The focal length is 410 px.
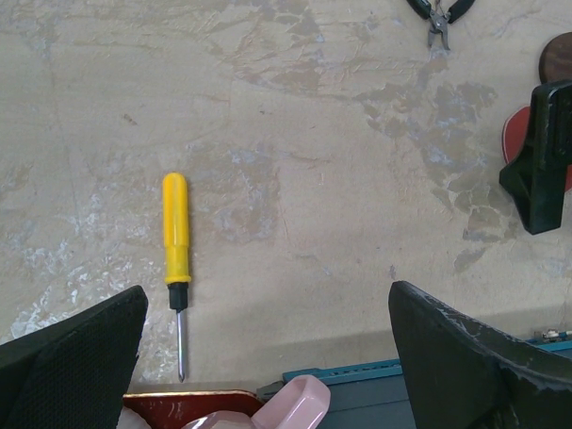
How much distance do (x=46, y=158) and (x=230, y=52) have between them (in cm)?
16.8

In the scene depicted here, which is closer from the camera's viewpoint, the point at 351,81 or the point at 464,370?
the point at 464,370

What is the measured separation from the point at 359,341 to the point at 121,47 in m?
0.302

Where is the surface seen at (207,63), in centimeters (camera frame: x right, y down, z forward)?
(-6.5, -12.5, 33.9)

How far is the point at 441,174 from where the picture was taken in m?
0.340

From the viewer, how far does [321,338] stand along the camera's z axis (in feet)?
0.982

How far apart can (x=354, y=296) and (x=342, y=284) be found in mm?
13

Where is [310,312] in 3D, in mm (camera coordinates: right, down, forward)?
(18, 74, 302)

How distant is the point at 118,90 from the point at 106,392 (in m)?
0.273

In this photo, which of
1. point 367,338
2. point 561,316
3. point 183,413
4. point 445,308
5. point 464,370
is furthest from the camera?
point 561,316

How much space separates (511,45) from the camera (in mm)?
378

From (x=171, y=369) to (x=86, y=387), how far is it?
194 mm

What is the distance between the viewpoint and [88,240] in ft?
0.974

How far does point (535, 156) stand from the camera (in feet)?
0.819

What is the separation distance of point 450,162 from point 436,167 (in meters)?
0.014

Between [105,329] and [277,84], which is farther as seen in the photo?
[277,84]

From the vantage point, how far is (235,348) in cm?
29.1

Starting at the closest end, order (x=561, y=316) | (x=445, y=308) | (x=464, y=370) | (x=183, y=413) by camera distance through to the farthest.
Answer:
(x=464, y=370)
(x=445, y=308)
(x=183, y=413)
(x=561, y=316)

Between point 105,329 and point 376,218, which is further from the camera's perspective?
point 376,218

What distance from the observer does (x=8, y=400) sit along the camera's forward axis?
7.4 cm

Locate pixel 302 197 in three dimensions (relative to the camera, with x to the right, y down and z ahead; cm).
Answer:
(1.3, -1.3, 32.2)

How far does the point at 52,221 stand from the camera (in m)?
0.297

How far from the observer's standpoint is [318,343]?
0.298m
